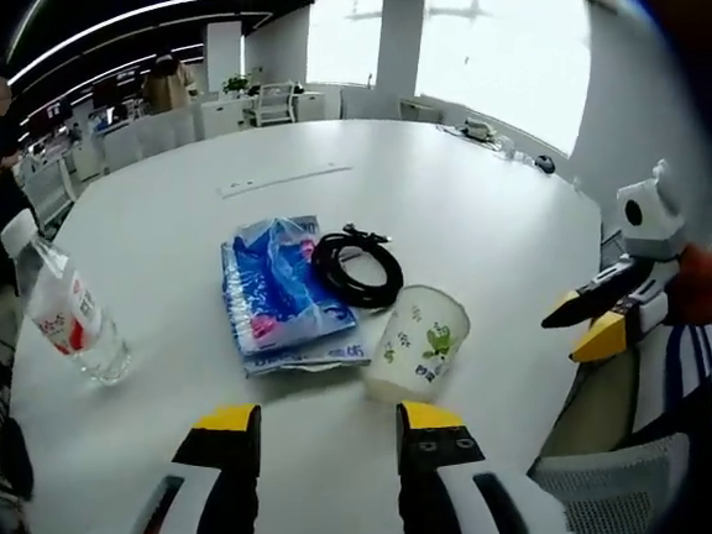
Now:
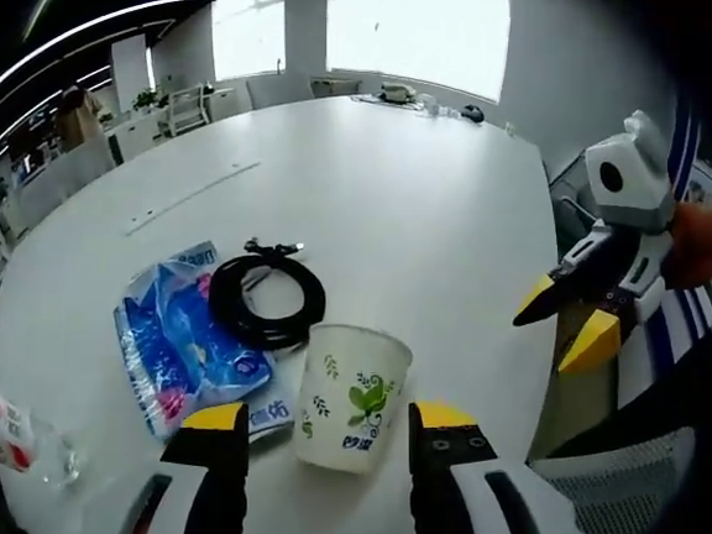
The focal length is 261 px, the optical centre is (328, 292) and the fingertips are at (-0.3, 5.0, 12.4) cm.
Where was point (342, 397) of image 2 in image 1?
[421, 335]
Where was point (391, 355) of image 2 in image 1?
[458, 319]
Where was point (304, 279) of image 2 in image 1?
[388, 265]
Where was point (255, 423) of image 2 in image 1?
[335, 356]
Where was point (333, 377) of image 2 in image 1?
[416, 320]
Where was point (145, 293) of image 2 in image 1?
[255, 238]
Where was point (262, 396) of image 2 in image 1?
[343, 339]
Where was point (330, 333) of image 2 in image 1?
[418, 291]
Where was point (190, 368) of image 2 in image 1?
[288, 303]
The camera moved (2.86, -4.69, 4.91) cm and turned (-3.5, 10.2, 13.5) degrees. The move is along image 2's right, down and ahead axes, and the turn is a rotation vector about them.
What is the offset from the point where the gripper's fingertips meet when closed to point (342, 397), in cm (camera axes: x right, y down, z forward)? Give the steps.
In image 1: (421, 335)
Lens distortion: small
Without the rotation = (421, 335) rotated by (3.5, -10.2, -13.5) degrees = (376, 301)
Shift in y = 301 - 397 = -96 px
Pixels from centre = 301 - 292 = 9 px
Depth = (focal length * move down - pixels from centre * move ahead) / shift = (261 * (-4.69) - 9 * 4.91) / (-96) = (-1224.09 - 44.19) / (-96) = -1268.28 / (-96) = 13.2 cm
Right of the camera ≈ 0.7 cm
Down from the camera ≈ 5.6 cm
Offset = (right, down, depth) - fingertips = (0.7, 5.6, 13.2) - (-0.3, 5.0, 12.4) = (1.0, 0.6, 0.8) cm
If I closed now, would that point be between the fingertips? maybe
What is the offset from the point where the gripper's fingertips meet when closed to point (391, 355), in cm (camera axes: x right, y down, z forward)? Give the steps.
In image 1: (458, 319)
Lens distortion: small
Without the rotation = (458, 319) rotated by (3.5, -10.2, -13.5) degrees = (405, 278)
Shift in y = 278 - 355 = -77 px
Pixels from centre = 278 - 292 = -14 px
Depth = (focal length * move down - pixels from centre * move ahead) / shift = (261 * (-4.69) - (-14) * 4.91) / (-77) = (-1224.09 - (-68.74)) / (-77) = -1155.35 / (-77) = 15.0 cm
Right of the camera = (x - centre x) * depth / focal length = (391 - 328) * 15.0 / 261 = 3.6 cm
Down from the camera = (y - centre y) * depth / focal length = (355 - 292) * 15.0 / 261 = 3.6 cm
Offset = (right, down, depth) - fingertips = (3.6, 3.6, 15.0) - (-0.3, 5.0, 12.4) = (3.9, -1.4, 2.6) cm
If I closed now, would that point be between the fingertips? no
